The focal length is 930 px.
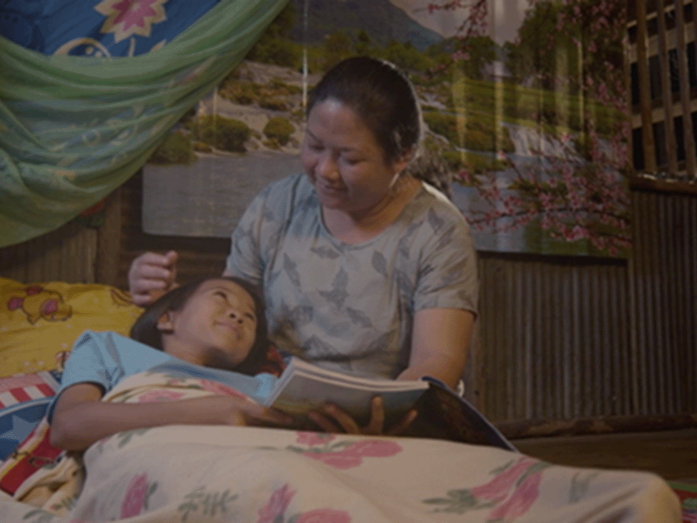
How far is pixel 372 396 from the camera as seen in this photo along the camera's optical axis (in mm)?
1302

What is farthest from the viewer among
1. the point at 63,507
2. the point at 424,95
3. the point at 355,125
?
the point at 424,95

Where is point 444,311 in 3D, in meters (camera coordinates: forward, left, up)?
(1.77, -0.18, -0.09)

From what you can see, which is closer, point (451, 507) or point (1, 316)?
point (451, 507)

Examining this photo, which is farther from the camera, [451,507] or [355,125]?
[355,125]

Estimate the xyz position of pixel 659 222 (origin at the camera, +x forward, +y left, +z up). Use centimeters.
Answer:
(339, -112, 14)

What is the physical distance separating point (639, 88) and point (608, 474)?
2.77 meters

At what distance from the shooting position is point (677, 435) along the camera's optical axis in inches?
128

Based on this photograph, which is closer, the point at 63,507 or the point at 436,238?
the point at 63,507

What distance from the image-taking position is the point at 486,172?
8.79ft

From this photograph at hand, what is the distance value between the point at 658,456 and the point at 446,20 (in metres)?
1.37

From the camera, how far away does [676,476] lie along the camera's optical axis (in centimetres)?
226

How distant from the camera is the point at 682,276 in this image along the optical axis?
3.48m

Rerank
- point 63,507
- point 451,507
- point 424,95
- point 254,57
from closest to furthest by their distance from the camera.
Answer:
point 451,507 → point 63,507 → point 254,57 → point 424,95

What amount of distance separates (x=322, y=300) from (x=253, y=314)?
0.67ft

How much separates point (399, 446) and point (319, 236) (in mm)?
720

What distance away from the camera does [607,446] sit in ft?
9.42

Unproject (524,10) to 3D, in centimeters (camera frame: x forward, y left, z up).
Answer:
(275, -52, 74)

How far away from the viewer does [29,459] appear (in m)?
1.48

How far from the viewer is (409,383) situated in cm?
132

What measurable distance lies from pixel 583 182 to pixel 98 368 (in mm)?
1900

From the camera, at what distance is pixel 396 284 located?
1782 mm

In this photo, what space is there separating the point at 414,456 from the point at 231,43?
1153 mm
